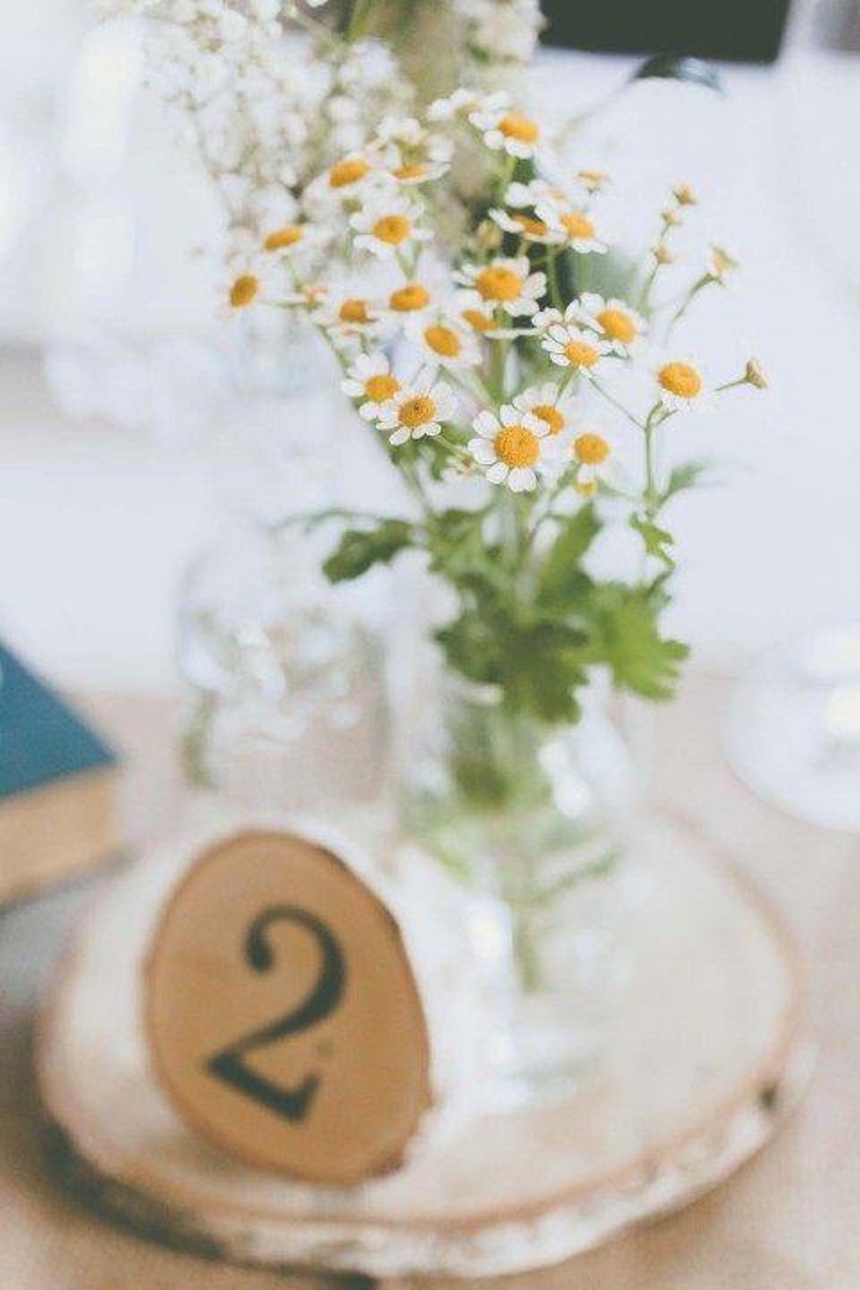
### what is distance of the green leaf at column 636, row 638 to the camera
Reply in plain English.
The depth of the green leaf at column 636, row 638 is 58.2 cm.

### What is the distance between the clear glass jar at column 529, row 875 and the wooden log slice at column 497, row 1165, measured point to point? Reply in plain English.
As the crow flies, the clear glass jar at column 529, row 875 to the wooden log slice at column 497, row 1165 is 8.3 cm.

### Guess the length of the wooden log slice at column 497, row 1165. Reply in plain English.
In the real world, the longest dimension of the wooden log slice at column 497, row 1165 is about 21.1 cm.

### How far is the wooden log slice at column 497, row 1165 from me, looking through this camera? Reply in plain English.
From the viewpoint of this photo, the wooden log slice at column 497, row 1165 is 65.4 cm away.

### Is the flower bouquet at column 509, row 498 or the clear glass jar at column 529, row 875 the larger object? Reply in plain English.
In actual size, the bigger of the flower bouquet at column 509, row 498 and the clear glass jar at column 529, row 875 is the flower bouquet.

